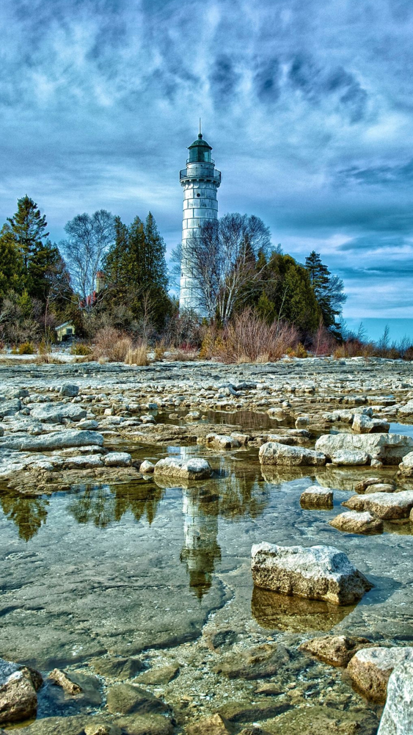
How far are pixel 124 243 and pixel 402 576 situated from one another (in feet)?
107

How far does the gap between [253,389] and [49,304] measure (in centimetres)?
2388

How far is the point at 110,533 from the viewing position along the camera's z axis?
2.21 metres

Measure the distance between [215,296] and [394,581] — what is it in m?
26.8

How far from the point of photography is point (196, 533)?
7.18 feet

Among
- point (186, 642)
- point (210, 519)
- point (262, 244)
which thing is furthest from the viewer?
point (262, 244)

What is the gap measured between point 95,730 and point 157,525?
1.28 m

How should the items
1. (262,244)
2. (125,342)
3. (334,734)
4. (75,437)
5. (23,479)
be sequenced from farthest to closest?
1. (262,244)
2. (125,342)
3. (75,437)
4. (23,479)
5. (334,734)

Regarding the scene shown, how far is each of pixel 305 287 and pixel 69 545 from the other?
29533mm

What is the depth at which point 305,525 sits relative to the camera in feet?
7.45

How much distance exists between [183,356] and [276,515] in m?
15.5

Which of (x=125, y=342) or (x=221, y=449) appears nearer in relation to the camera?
(x=221, y=449)

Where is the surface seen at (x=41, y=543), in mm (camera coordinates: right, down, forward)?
(-622, 662, 2080)

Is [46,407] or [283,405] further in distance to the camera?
[283,405]

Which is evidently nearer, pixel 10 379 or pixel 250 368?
pixel 10 379

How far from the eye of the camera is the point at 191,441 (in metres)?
4.21

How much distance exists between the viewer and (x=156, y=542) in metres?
2.09

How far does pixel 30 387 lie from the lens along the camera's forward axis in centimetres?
856

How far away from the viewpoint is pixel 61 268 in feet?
106

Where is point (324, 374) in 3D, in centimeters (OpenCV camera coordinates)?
(253, 15, 1188)

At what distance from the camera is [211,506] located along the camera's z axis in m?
2.55

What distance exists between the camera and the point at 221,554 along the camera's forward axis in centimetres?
196

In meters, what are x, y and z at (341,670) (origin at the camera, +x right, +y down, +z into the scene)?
(0.30, 0.67, 1.23)
